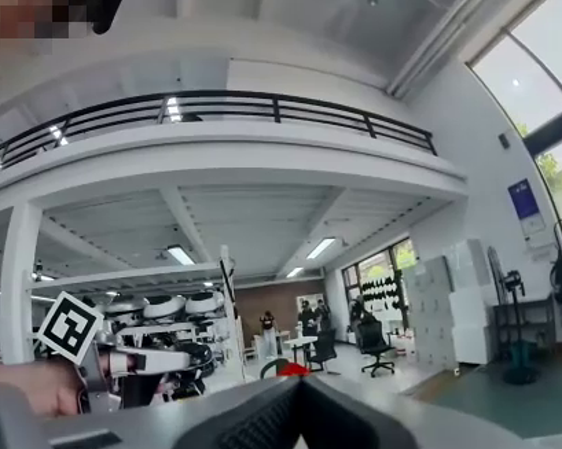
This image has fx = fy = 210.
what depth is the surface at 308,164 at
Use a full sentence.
The estimated depth of the surface at 308,164 from the camera is 2.0 meters.

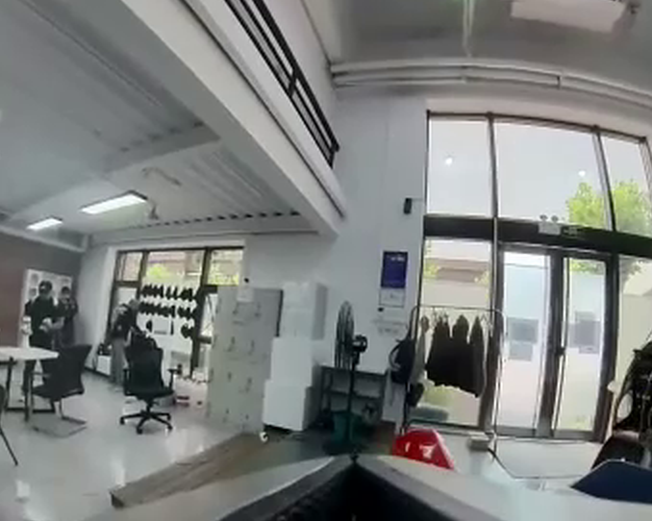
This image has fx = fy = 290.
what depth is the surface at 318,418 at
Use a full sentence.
The estimated depth of the surface at 318,418 from the camera is 3.0 meters.

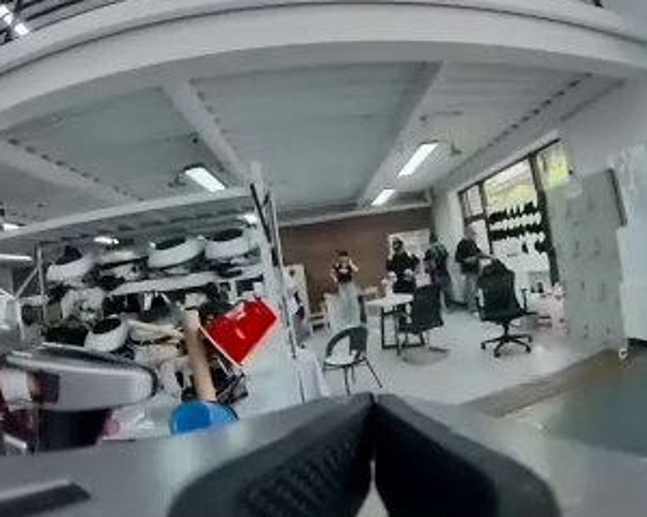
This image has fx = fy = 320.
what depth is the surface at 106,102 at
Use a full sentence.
The estimated depth of the surface at 106,102 from the camera is 2.3 meters.

